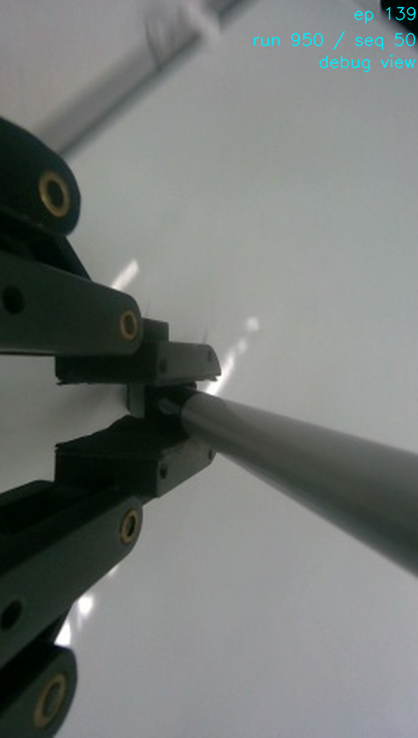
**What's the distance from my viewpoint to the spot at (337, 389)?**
It's roughly 5.8 in from the lens.

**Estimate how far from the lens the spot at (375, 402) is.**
It's about 5.9 in away.

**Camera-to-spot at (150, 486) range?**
It's roughly 3.0 in from the lens.

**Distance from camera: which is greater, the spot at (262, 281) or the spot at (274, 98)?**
The farther one is the spot at (274, 98).

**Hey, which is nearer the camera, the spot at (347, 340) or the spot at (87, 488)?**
Pretty sure it's the spot at (87, 488).

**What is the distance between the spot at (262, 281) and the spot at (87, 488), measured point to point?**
It comes to 4.1 in.

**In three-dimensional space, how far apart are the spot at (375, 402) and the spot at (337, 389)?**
0.7 in

